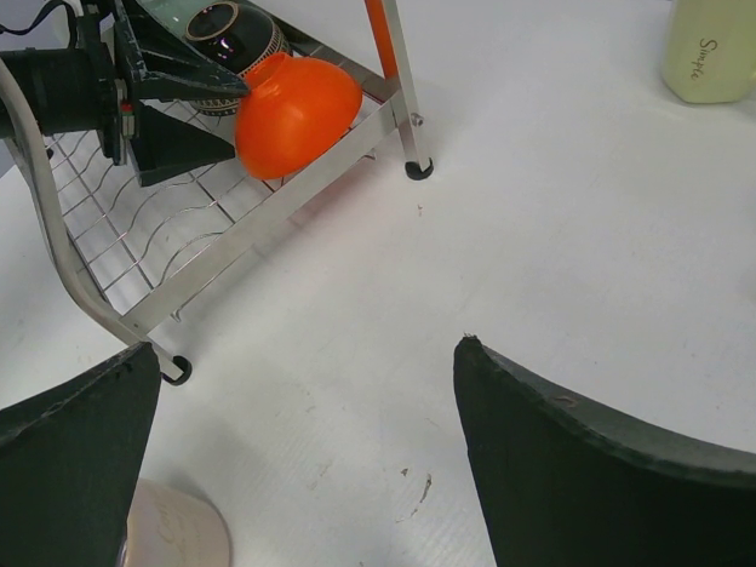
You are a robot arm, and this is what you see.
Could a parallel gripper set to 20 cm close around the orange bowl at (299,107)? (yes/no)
Yes

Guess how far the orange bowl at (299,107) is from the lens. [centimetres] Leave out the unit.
37

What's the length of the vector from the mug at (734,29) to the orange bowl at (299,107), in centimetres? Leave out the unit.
28

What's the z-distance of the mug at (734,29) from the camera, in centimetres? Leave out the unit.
33

